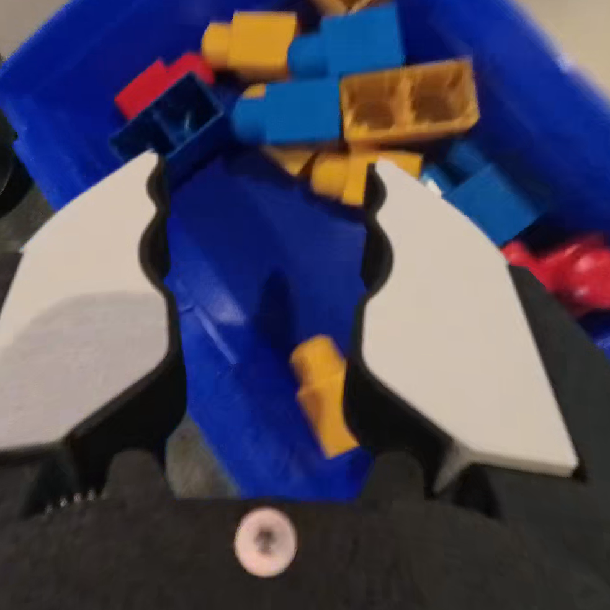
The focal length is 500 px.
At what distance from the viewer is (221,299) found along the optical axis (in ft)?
1.035

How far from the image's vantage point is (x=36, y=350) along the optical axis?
0.240ft

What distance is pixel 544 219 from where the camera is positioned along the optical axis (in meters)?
0.288

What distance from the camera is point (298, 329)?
12.66 inches

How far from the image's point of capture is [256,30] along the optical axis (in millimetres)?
262

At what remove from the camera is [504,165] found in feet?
0.856

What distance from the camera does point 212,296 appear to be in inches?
12.20

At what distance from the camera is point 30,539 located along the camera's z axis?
0.054 meters

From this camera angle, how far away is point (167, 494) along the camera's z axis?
62 mm
